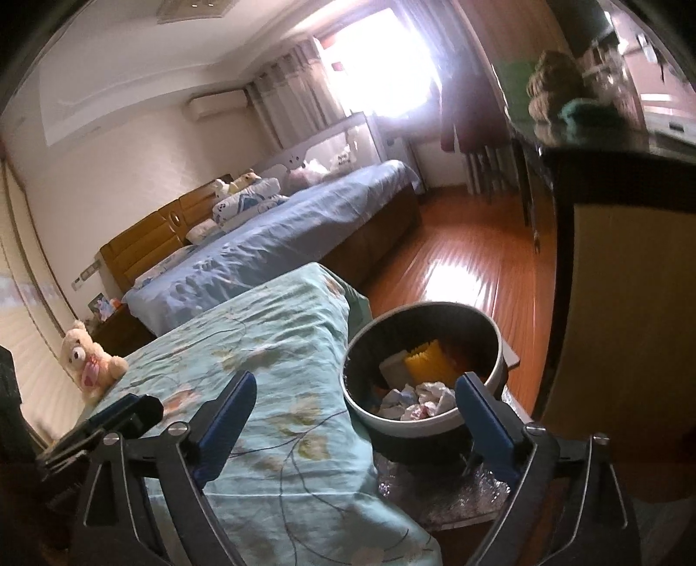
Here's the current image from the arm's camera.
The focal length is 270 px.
the point at (475, 295) z-depth = 106 cm
the point at (275, 372) z-depth = 32 cm
the point at (466, 267)-the point at (350, 368) closer to camera = The point at (350, 368)
Euclidean distance the point at (466, 267) to the point at (350, 368) = 112 cm
point-to-point distance the point at (227, 440)–the point at (393, 246) = 175 cm
